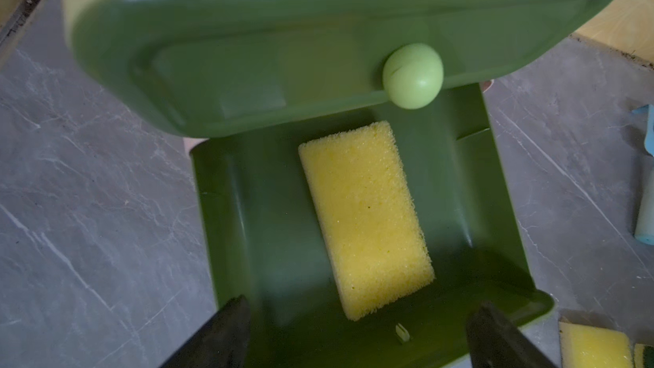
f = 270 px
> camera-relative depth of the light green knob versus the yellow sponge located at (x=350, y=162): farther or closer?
Closer
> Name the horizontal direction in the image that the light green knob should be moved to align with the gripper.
Left
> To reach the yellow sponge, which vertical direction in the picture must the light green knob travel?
Down
